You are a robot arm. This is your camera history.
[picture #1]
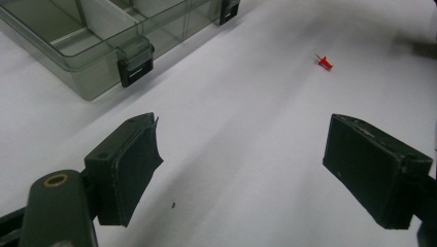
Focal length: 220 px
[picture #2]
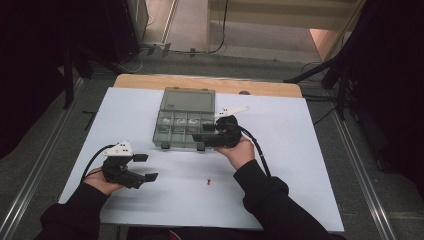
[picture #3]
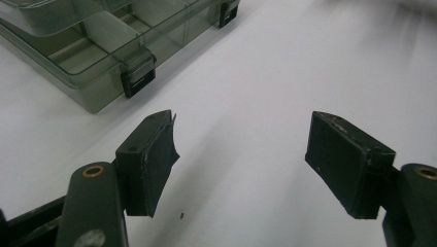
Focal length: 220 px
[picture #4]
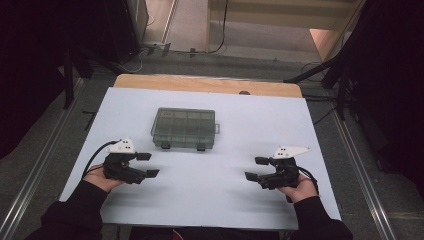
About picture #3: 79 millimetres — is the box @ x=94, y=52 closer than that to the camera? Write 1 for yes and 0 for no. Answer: 0
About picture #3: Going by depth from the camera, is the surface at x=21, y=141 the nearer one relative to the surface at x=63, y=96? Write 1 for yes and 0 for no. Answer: 1
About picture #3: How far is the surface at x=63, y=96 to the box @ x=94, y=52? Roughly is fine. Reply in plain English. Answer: The real-world distance between the surface at x=63, y=96 and the box @ x=94, y=52 is approximately 45 millimetres.
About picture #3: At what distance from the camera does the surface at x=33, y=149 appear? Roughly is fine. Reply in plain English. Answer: In camera coordinates, the surface at x=33, y=149 has a depth of 133 millimetres.
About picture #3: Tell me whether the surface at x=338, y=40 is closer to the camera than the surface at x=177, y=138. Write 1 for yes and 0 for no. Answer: 0
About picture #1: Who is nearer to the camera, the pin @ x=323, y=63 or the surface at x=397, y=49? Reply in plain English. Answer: Weighing the pin @ x=323, y=63 against the surface at x=397, y=49 for camera distance, the nearer is the pin @ x=323, y=63.
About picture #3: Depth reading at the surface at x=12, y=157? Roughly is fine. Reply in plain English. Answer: From where the picture was taken, the surface at x=12, y=157 is about 128 millimetres away.
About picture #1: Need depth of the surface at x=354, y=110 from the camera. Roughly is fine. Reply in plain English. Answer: From where the picture was taken, the surface at x=354, y=110 is about 206 millimetres away.
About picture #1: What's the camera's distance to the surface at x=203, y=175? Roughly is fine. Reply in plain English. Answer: The camera sees the surface at x=203, y=175 at a depth of 142 millimetres.
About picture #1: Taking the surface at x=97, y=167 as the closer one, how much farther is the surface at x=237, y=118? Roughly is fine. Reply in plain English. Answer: Measured from the camera, the surface at x=237, y=118 sits behind the surface at x=97, y=167 by 109 millimetres.
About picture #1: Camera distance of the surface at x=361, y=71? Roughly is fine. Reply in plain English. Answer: The z-distance from the camera to the surface at x=361, y=71 is 240 millimetres.
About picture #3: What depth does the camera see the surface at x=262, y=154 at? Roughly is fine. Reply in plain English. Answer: The image puts the surface at x=262, y=154 at a depth of 162 millimetres.
